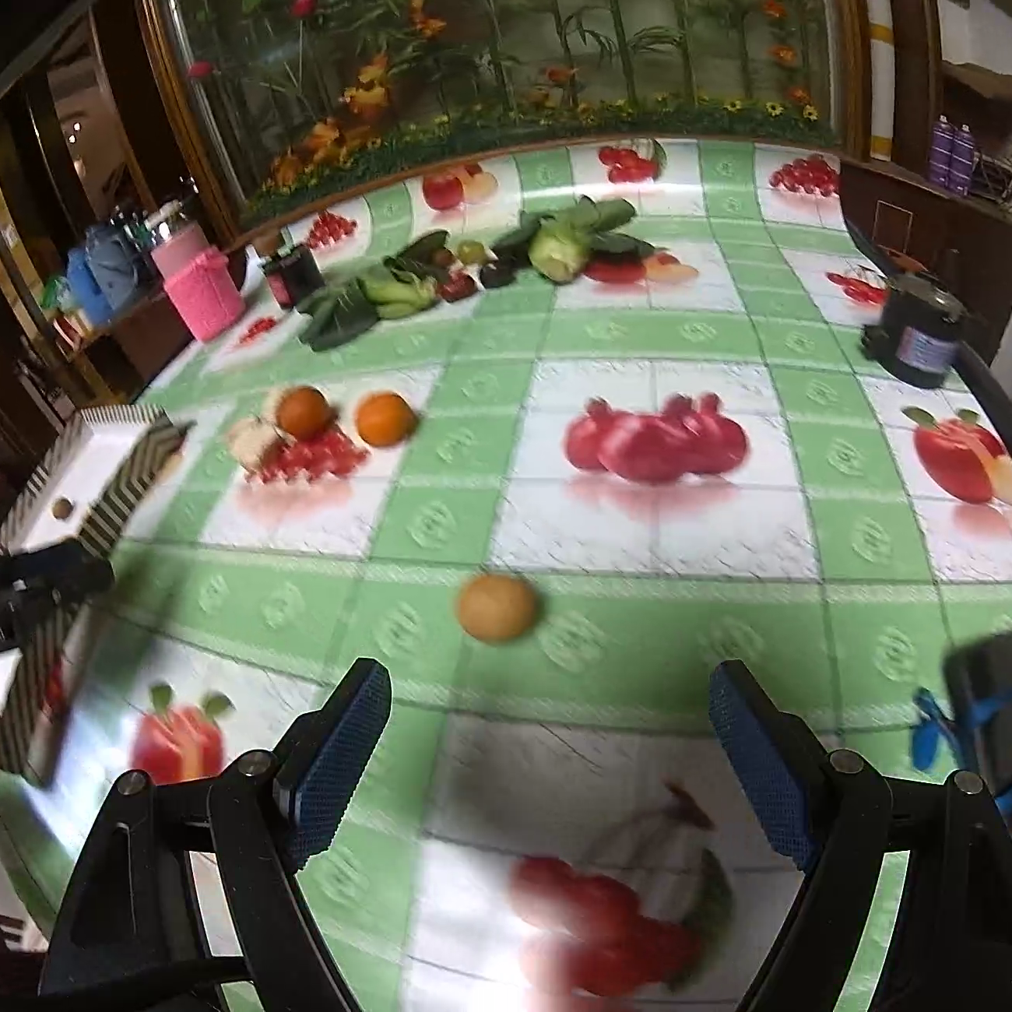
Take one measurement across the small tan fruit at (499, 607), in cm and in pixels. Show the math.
True size ~ 2.5 cm
Edge pixels: (499, 572), (499, 644)
Size in pixels = 644 - 572 = 72 px
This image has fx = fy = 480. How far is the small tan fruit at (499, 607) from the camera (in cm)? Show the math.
Distance from the camera = focal length * true size / size in pixels = 480 * 2.5 / 72 = 16.7 cm
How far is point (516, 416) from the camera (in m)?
0.246
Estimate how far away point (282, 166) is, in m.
0.919
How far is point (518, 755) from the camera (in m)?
0.148
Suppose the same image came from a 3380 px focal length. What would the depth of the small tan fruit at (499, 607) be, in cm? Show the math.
Distance from the camera = focal length * true size / size in pixels = 3380 * 2.5 / 72 = 117.4 cm
